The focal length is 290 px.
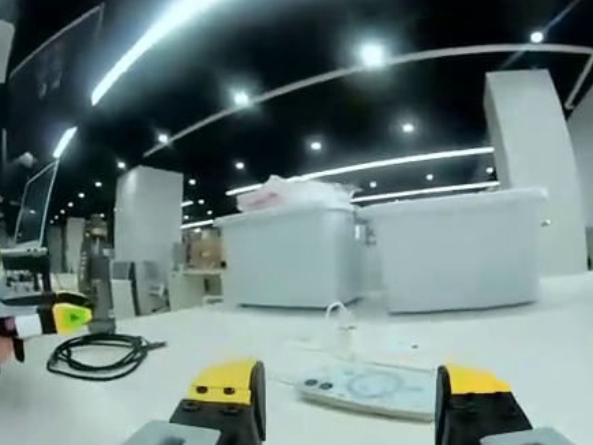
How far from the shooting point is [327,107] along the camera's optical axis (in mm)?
3755

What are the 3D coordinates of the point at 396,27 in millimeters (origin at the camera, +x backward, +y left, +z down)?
(-2174, -838, -1874)

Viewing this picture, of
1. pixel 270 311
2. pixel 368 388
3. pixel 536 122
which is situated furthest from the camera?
pixel 536 122

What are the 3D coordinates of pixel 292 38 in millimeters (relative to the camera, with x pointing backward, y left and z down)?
(-2472, 133, -1821)

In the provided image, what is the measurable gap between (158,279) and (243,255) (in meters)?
4.225

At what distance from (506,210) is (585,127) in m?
3.907

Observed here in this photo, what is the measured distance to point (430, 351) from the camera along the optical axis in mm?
331

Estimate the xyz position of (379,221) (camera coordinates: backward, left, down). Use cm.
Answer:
(-58.8, -17.4, -0.2)

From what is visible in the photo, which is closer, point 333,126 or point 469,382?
point 469,382

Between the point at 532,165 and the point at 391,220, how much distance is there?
94.54 inches

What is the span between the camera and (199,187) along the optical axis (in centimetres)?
613.6

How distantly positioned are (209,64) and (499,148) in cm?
327.1

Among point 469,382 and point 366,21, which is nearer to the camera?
point 469,382

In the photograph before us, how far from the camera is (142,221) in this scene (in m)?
4.514

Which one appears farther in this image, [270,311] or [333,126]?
[333,126]

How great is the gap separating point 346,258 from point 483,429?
719 millimetres

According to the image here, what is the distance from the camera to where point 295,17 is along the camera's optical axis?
2176mm

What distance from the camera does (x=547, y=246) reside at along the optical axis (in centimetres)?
181.5

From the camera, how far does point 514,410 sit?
5.1cm

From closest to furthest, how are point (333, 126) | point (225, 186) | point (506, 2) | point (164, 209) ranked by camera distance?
point (506, 2), point (333, 126), point (164, 209), point (225, 186)

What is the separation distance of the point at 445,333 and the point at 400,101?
373.4 cm

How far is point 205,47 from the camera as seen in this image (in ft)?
8.304

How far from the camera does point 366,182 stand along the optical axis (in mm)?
5270
